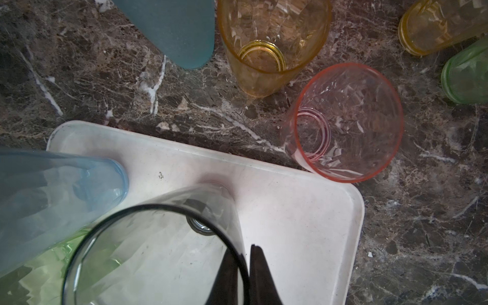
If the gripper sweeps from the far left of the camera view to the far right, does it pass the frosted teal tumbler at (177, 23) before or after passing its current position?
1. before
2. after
1
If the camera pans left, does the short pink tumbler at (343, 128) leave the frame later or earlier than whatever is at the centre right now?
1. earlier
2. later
1
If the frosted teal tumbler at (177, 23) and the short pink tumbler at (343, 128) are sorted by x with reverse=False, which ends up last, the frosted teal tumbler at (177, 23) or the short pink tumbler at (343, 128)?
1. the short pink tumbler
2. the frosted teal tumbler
1
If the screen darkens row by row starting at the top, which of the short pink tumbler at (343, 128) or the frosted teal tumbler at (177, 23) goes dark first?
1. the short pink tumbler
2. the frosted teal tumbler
2
